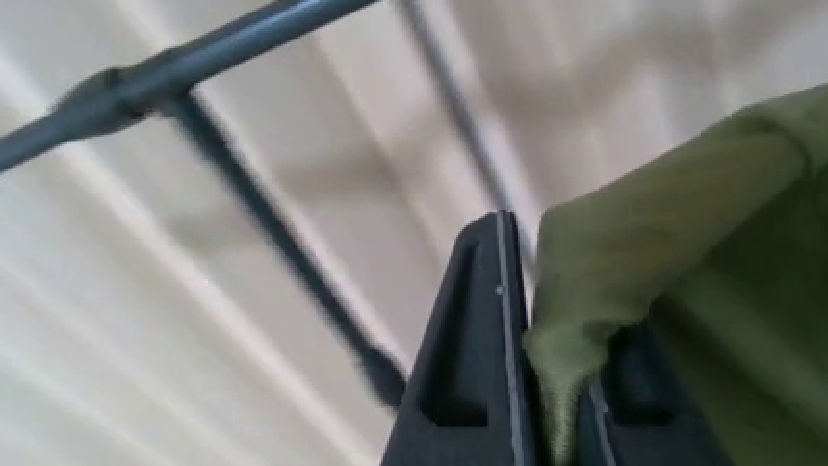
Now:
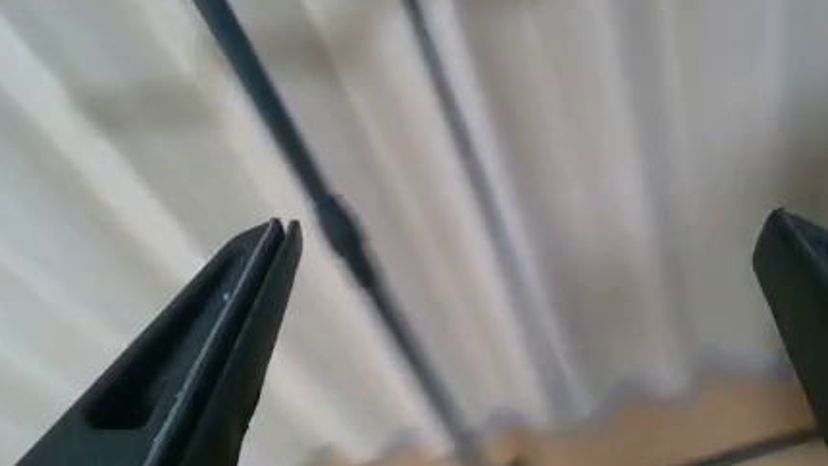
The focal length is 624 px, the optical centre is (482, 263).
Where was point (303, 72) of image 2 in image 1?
[370, 194]
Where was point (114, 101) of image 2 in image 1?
[205, 227]
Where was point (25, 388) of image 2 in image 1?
[141, 463]
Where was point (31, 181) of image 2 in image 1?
[140, 293]
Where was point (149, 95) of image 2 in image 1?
[235, 219]
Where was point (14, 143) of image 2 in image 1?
[126, 261]
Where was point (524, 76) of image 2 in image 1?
[587, 187]
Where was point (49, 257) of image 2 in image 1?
[155, 357]
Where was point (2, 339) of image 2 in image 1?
[121, 423]
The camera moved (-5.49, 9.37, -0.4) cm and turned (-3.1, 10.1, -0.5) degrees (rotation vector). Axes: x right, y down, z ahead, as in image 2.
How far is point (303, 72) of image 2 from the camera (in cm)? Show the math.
Match in image 1: (370, 194)
Lens distortion: small
Without the rotation = (370, 194) rotated by (3.1, -10.1, 0.5) degrees = (251, 154)
Shift in y = 154 - 72 = 82 px
Pixels from centre = 154 - 263 = -109 px
Depth = (focal length * move down - pixels from centre * move ahead) / shift = (624 * 9.37 - (-109) * (-0.4)) / 82 = (5846.88 - 43.6) / 82 = 5803.28 / 82 = 70.8 cm
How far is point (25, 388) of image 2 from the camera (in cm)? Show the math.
Match in image 1: (141, 463)
Lens distortion: too large to triangulate
Depth: about 101.7 cm
